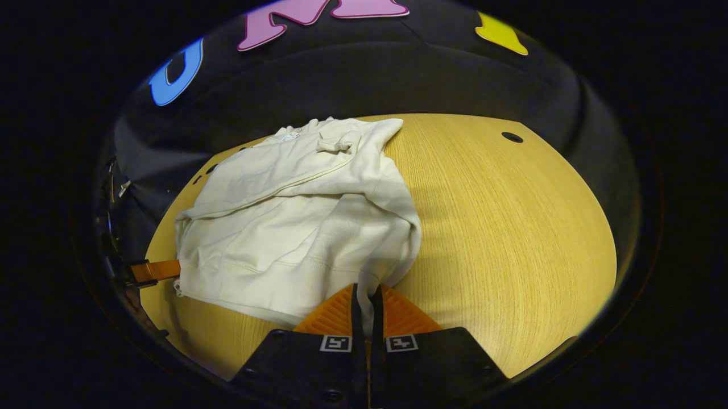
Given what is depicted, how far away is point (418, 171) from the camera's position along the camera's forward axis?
256 millimetres

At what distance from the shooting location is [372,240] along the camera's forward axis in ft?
0.607

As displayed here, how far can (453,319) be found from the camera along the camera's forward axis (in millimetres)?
119

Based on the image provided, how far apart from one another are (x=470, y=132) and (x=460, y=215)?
0.882 feet

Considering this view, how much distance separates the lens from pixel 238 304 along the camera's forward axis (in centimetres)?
14.5

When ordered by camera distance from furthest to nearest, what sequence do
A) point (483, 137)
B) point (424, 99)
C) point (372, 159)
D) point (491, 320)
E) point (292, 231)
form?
point (424, 99), point (483, 137), point (372, 159), point (292, 231), point (491, 320)

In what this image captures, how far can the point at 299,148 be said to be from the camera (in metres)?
0.344

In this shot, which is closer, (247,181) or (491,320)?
(491,320)

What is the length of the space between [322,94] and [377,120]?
0.161 metres

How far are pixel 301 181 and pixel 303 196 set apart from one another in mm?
28

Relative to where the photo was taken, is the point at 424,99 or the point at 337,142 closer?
the point at 337,142

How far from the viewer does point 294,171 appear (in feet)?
0.934

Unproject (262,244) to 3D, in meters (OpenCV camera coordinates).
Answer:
(-0.130, 0.051, 0.203)

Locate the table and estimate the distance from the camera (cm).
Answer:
(512, 227), 16.4 cm

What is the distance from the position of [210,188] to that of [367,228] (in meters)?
0.347

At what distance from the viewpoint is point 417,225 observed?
0.183 meters

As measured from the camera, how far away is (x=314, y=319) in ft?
0.296

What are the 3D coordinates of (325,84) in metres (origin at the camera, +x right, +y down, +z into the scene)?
(-0.094, -0.334, 0.327)
